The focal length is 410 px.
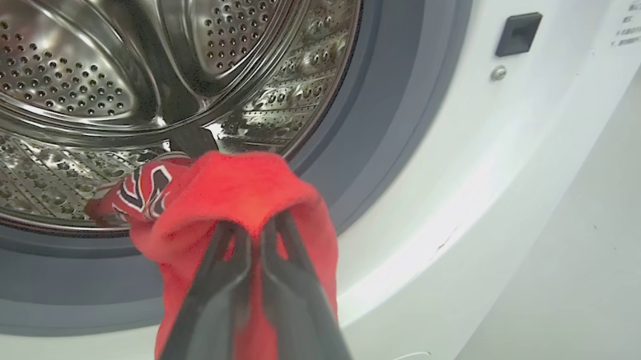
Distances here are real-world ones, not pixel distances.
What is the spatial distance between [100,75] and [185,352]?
557 mm

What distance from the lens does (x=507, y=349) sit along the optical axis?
23.95 inches

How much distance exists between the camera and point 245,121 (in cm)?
57.7

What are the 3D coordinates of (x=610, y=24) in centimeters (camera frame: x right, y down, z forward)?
(15.0, -8.1, 22.9)

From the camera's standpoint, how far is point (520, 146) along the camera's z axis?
27.9cm

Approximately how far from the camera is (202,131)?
58.7 centimetres

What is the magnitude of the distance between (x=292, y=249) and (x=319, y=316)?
19 mm

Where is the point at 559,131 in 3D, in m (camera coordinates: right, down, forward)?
(0.148, -0.030, 0.273)

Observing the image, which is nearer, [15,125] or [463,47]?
[463,47]

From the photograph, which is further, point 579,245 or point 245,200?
point 579,245

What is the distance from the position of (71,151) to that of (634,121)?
49.27 inches

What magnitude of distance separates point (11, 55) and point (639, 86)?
1.483 metres

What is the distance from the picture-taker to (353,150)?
0.265 meters

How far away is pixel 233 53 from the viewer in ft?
1.914

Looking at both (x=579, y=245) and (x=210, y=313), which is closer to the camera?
(x=210, y=313)

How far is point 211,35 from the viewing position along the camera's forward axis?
0.552m

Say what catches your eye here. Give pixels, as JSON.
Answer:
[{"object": "jersey", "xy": [234, 189]}]

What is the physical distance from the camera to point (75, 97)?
51.8 cm
